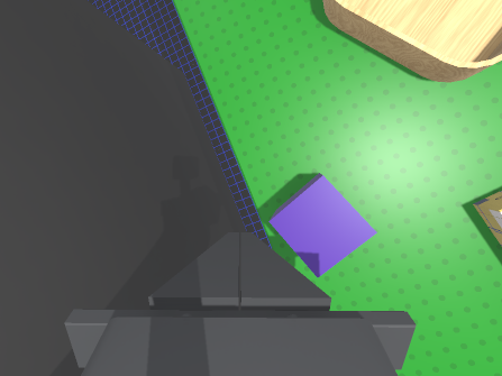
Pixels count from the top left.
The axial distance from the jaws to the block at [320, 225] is 1.9 cm.
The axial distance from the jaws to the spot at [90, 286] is 16.5 cm.
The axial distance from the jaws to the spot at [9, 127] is 22.7 cm.
